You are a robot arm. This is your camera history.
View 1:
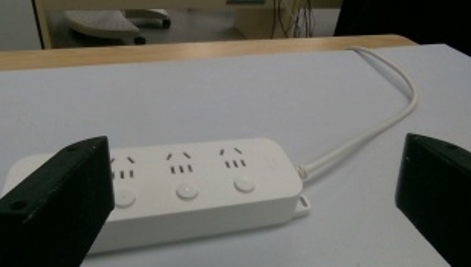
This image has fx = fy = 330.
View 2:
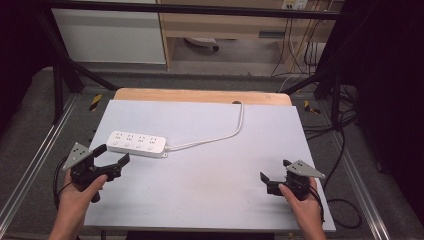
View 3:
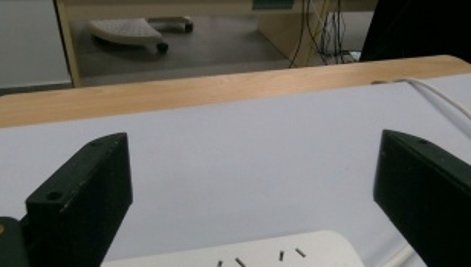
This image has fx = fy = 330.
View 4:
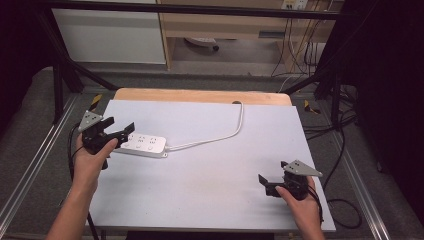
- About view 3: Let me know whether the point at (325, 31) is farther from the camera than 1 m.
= Yes
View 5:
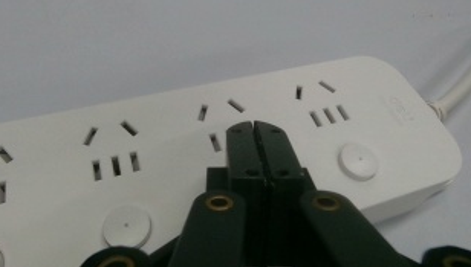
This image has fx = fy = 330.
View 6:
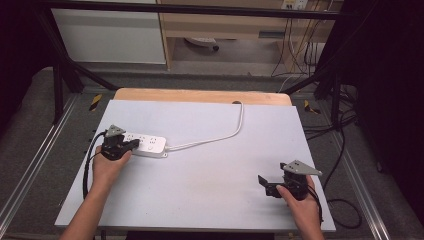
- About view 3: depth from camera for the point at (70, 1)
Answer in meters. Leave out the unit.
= 1.183
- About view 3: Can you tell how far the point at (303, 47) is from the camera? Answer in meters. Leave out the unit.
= 1.648
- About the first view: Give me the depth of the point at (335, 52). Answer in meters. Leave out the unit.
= 0.546
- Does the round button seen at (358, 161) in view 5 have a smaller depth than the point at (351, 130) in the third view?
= Yes
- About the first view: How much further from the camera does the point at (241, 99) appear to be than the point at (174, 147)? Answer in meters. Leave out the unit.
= 0.129
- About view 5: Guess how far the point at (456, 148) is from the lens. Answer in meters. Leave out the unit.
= 0.134
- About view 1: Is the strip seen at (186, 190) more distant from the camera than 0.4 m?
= No
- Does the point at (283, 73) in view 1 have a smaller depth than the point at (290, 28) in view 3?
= Yes
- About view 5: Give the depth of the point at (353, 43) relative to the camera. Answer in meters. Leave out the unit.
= 0.212
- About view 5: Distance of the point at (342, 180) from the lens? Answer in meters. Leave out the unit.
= 0.120
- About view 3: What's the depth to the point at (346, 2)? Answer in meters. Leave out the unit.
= 1.577
